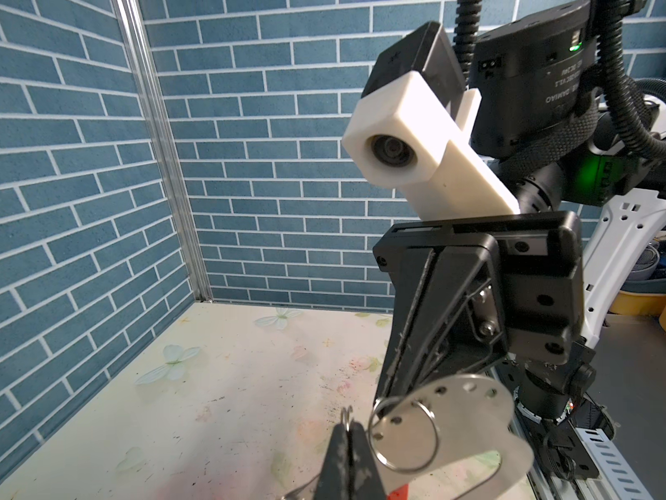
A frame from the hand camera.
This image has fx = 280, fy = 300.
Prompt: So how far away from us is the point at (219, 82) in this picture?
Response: Depth: 639 millimetres.

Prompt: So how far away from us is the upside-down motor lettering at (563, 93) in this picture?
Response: Depth: 143 millimetres.

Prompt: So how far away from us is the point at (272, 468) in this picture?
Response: Depth: 375 millimetres.

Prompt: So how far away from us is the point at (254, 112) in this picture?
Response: Depth: 647 millimetres.

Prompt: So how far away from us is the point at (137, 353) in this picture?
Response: Depth: 636 millimetres.

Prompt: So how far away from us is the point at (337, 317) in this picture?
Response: Depth: 689 millimetres.

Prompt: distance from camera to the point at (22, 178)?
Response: The camera is 447 millimetres from the point at (22, 178).

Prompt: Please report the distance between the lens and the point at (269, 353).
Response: It's roughly 586 millimetres from the lens.

